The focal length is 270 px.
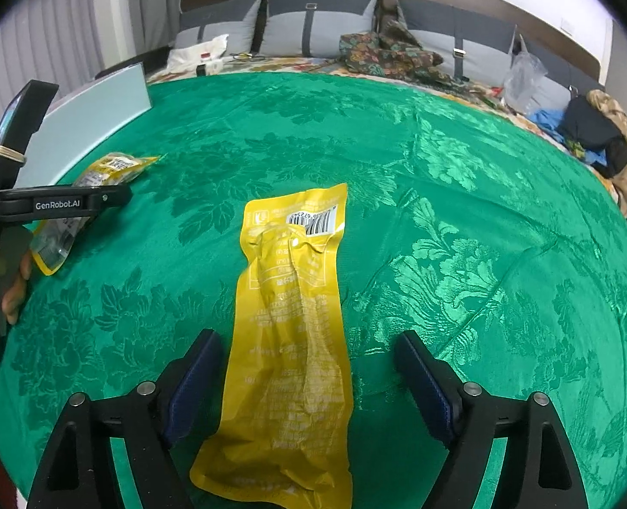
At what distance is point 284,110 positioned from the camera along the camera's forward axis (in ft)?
0.989

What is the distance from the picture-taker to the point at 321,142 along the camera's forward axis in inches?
9.44

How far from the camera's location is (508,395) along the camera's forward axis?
9.4 cm

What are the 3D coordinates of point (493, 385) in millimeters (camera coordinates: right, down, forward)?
(91, 64, 99)

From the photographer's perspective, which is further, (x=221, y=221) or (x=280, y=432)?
(x=221, y=221)

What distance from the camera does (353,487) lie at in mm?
75

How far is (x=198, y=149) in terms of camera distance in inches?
9.37

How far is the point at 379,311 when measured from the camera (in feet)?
0.418

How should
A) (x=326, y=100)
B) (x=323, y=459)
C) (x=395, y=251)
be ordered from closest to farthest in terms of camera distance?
1. (x=323, y=459)
2. (x=395, y=251)
3. (x=326, y=100)

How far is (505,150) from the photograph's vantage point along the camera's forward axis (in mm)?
273

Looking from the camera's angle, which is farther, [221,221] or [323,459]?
[221,221]

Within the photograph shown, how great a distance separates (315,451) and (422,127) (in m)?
0.334

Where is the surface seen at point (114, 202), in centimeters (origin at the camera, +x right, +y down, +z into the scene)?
(-15.5, -4.3, 16.3)

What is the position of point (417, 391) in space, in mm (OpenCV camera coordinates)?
(40, 51, 86)

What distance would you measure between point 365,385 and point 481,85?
3.811ft

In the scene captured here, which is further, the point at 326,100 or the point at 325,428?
the point at 326,100

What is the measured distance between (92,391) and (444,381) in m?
0.164

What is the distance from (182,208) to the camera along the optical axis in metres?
0.178

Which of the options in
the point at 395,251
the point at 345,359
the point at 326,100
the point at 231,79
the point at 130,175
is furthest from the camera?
the point at 231,79

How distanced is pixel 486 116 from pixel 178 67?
1441 millimetres

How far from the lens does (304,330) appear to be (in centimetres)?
11.0

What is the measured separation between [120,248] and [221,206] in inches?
3.22

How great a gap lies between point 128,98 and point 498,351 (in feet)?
1.842
